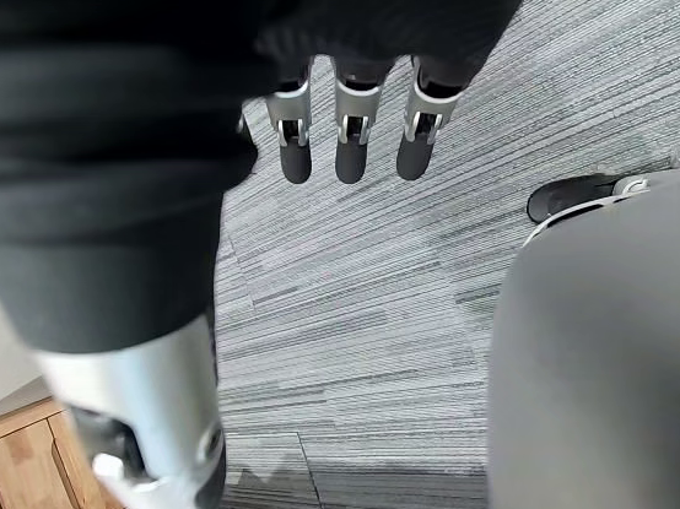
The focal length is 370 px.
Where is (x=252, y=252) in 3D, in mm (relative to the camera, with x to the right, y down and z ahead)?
(-267, -7, 1114)

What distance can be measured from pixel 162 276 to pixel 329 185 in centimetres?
87.7

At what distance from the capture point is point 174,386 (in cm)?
7.0

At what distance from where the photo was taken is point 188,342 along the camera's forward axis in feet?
0.230

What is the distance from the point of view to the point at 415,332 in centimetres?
85.8

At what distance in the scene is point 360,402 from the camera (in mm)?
998

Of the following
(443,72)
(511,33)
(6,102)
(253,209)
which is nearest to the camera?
(6,102)

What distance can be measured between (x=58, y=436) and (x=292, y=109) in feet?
4.675

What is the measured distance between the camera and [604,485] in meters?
0.118

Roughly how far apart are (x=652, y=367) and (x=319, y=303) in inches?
35.42

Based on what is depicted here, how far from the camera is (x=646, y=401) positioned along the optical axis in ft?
0.415

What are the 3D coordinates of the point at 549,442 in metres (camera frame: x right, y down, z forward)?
(0.078, 0.070, 0.138)

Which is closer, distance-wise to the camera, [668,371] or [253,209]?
[668,371]

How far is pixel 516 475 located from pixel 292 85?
0.548 ft

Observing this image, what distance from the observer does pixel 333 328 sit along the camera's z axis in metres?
1.002

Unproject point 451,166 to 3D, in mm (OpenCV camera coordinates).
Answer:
(212, -169, 724)

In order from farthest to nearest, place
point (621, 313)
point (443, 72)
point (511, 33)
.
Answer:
point (511, 33), point (621, 313), point (443, 72)

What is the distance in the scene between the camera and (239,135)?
6.1 cm

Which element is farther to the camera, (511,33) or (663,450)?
(511,33)

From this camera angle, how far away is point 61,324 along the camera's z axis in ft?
0.191

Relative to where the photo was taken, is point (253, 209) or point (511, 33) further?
point (253, 209)

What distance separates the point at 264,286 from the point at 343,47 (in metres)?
1.079

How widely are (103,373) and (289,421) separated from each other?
121.0 cm
